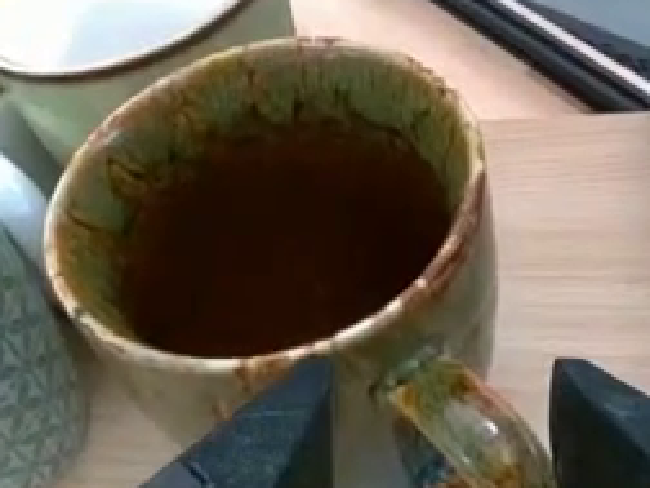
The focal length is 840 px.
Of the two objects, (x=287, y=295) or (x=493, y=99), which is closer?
(x=287, y=295)

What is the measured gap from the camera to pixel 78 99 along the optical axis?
0.224m

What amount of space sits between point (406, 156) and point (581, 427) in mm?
135

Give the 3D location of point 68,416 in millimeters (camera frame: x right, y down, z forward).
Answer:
(-80, 54, 264)

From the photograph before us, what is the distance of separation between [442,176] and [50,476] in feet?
0.518

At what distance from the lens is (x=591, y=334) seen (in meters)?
0.270

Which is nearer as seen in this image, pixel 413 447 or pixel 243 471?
pixel 243 471

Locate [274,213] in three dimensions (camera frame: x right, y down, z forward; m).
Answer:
(-0.014, -0.009, 0.241)

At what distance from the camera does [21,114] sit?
0.261 meters

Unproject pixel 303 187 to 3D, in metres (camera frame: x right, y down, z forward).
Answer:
(-0.006, -0.016, 0.237)

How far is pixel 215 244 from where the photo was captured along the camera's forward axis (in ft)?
0.773

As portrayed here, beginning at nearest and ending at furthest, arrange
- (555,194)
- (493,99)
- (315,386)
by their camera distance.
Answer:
(315,386), (555,194), (493,99)

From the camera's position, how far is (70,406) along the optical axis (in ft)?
0.873

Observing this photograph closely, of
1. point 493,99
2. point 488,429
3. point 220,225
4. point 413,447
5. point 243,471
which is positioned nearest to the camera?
point 243,471

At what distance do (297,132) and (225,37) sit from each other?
32mm

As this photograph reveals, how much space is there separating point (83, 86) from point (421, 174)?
9.1 cm

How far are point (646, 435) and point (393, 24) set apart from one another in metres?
0.619

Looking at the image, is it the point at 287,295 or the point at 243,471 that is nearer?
the point at 243,471

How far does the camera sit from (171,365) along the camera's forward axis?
0.157 meters

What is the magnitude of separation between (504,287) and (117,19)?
0.505 feet

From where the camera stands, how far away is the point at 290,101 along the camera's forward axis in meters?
0.221

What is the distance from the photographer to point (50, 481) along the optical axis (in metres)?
0.267

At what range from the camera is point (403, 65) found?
0.200 meters
